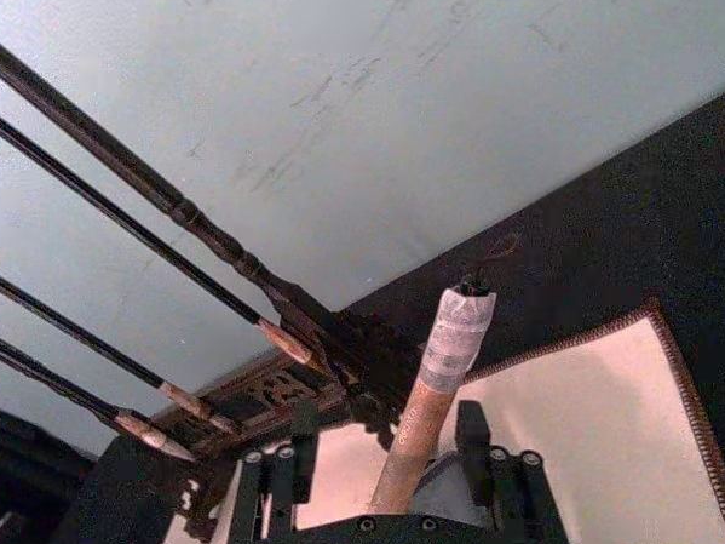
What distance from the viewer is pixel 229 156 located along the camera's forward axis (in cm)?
41.7

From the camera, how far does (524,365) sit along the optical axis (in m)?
0.28

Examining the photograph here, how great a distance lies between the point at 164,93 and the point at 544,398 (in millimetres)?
360

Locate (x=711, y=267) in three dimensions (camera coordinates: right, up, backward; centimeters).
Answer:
(17.7, 0.2, -23.9)

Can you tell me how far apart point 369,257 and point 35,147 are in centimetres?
30.3

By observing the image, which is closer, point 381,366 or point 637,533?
point 637,533

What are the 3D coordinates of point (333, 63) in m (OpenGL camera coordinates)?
(-0.021, 0.152, -0.345)

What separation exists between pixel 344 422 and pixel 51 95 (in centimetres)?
28.8

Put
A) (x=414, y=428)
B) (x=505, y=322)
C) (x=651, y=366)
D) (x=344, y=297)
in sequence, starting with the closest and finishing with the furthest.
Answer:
(x=414, y=428), (x=651, y=366), (x=505, y=322), (x=344, y=297)

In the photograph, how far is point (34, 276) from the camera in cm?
59.3

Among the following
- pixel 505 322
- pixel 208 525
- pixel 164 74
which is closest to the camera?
pixel 505 322

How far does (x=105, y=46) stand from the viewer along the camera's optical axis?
0.37 meters

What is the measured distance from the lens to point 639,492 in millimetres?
199

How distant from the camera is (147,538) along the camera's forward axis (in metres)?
0.52

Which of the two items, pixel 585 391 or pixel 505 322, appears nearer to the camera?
pixel 585 391

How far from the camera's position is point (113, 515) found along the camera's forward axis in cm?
64.0

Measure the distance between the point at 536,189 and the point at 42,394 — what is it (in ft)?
2.84

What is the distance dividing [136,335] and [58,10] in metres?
0.41

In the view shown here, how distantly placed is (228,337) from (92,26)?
14.54 inches

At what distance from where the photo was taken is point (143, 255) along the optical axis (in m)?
0.53

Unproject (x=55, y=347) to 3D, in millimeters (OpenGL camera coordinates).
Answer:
(-454, -111, -703)

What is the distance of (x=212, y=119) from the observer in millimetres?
394

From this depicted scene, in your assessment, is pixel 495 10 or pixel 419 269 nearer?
pixel 495 10
